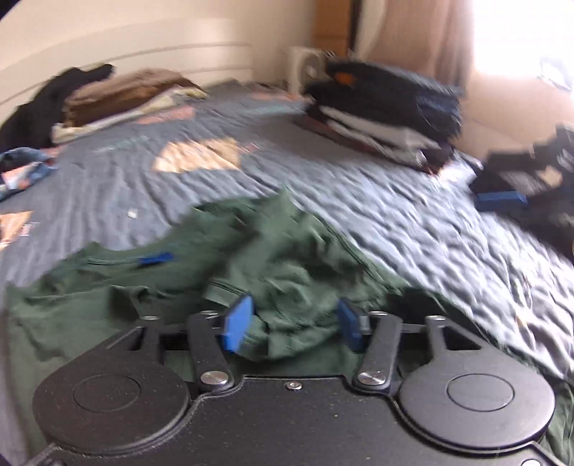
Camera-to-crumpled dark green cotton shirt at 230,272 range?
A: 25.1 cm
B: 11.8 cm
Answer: A
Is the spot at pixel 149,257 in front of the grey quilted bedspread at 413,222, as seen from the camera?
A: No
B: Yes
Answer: B
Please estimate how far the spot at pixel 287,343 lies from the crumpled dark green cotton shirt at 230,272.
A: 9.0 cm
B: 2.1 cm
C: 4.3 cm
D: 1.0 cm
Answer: A
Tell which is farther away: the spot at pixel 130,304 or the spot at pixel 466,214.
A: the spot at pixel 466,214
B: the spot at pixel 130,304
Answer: A
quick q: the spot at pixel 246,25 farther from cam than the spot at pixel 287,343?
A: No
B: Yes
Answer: B
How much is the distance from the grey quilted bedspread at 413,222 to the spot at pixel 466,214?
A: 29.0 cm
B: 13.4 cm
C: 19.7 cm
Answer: B
